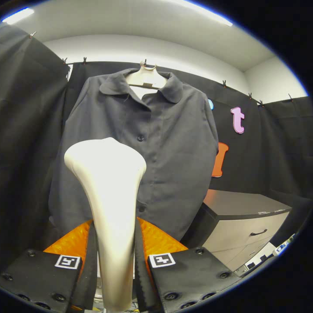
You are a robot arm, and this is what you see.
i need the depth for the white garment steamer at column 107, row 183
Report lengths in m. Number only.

0.123

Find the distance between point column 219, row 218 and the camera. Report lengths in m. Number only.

0.315

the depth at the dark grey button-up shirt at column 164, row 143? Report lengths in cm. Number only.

39.1

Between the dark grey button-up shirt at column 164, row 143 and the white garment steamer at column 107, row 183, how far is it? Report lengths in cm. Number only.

28.5

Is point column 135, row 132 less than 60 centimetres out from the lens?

Yep

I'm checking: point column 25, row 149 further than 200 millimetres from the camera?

Yep

